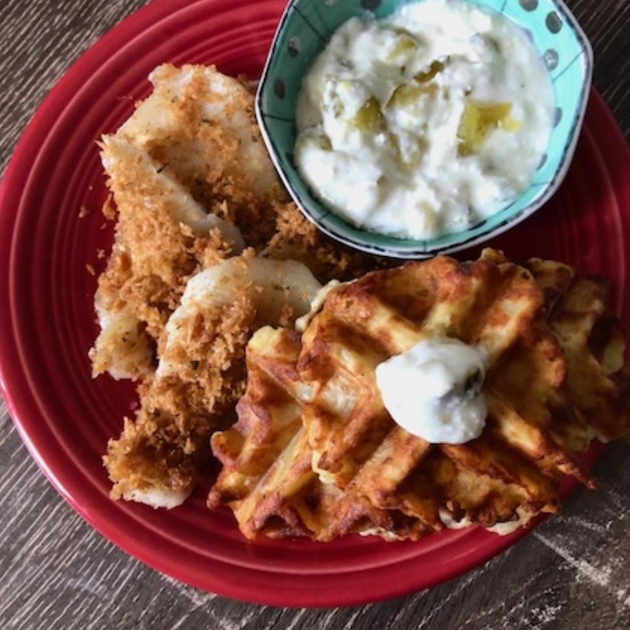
> The potato waffle at <286, 458>: more than 300 millimetres from the lens or not? (Y/N)
Y
> The dollop of white sauce at <436, 390>: more than 1000 millimetres from the lens or not? (Y/N)
N
> The chopped pickle relish piece at <482, 124>: more than 230 millimetres from the lens or not? (Y/N)
Y
> The point at <301, 177>: more than 400 millimetres from the lens or not? (Y/N)
Y
> The point at <131, 438>: more than 1000 millimetres from the lens or not? (Y/N)
N
> The point at <485, 211>: more than 200 millimetres from the lens or not? (Y/N)
Y
> Find the distance between the point at <323, 391> and the camera. No need to be exact.
501 millimetres
> how far between the point at <485, 211> and the potato waffle at <286, 458>
No need to be exact.
125 millimetres
